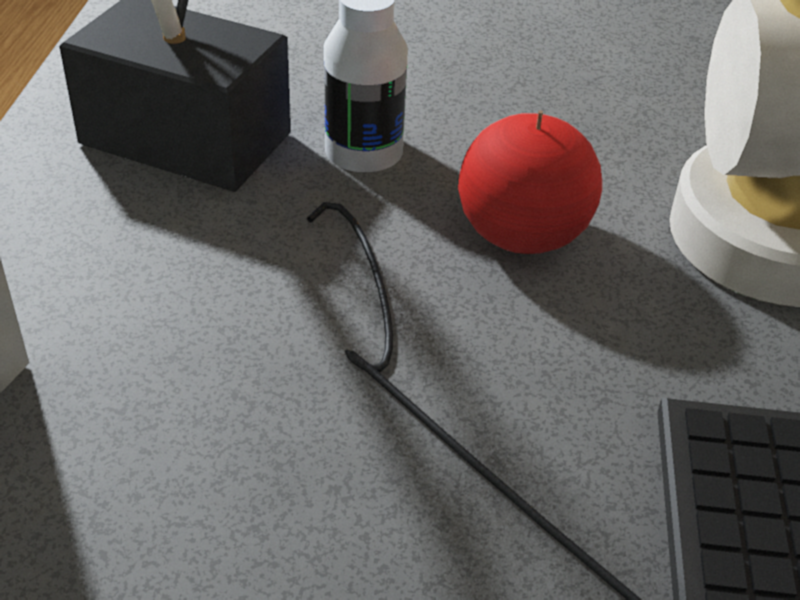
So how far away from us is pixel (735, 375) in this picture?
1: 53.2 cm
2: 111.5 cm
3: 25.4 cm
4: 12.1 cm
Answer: 1
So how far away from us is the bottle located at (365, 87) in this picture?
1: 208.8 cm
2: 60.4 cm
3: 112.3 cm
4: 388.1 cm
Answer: 2
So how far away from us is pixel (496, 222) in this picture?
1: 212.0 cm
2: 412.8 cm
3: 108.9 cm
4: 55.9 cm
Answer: 4
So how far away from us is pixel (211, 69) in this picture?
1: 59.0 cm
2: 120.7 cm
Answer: 1
